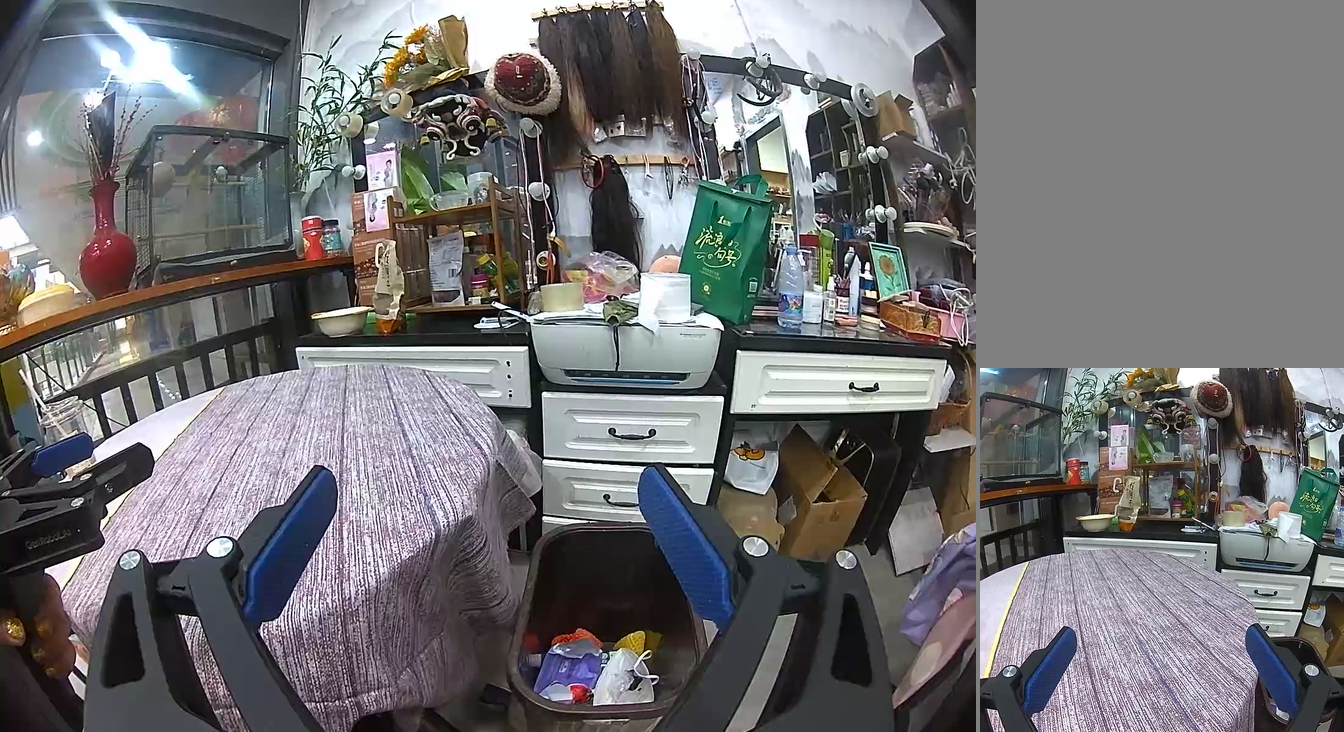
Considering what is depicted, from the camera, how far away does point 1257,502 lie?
0.959 metres

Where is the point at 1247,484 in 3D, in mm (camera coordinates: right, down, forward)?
(478, -378, 1075)

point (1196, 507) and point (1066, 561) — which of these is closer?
point (1066, 561)

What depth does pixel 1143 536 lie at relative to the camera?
37.05 inches

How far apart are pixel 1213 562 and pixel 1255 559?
0.586 feet

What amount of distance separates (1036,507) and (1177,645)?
165.8 cm

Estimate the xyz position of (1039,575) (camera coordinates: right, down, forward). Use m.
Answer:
(-0.367, 0.071, 0.552)

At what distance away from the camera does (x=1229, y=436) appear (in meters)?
1.040

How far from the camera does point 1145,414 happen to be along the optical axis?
1107 mm

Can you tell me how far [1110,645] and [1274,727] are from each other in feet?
1.201

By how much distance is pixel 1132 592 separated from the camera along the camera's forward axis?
1.511ft

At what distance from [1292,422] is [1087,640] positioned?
1.378 meters

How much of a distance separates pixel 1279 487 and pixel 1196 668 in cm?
119.4

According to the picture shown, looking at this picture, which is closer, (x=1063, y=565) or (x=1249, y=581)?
(x=1063, y=565)

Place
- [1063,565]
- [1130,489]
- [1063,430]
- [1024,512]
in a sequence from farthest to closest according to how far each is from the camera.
[1024,512] → [1063,430] → [1130,489] → [1063,565]

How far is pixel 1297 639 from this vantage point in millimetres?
489

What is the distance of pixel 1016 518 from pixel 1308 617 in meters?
2.070

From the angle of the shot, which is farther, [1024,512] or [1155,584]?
[1024,512]

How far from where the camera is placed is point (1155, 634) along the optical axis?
317mm

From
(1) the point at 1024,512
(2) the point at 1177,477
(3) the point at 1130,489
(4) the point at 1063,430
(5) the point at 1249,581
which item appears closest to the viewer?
(5) the point at 1249,581

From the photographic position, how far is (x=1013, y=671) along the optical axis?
0.059 meters

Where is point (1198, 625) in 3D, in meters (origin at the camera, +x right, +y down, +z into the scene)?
(0.062, 0.128, 0.339)

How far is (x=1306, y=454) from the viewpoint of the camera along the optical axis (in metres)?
0.908
